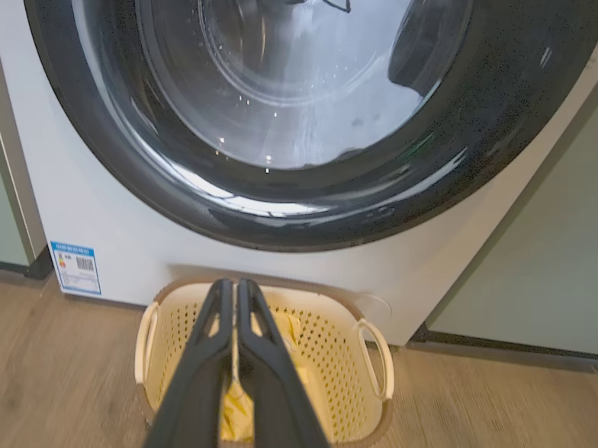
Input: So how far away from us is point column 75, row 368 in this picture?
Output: 0.518 m.
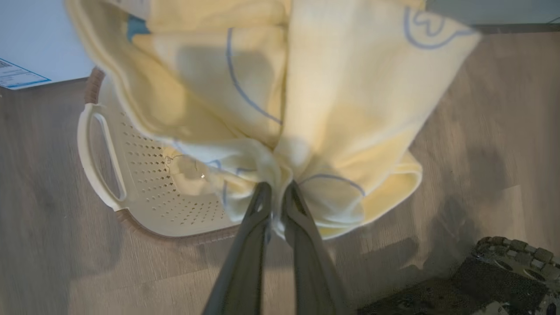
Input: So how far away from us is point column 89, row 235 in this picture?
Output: 0.348 m.
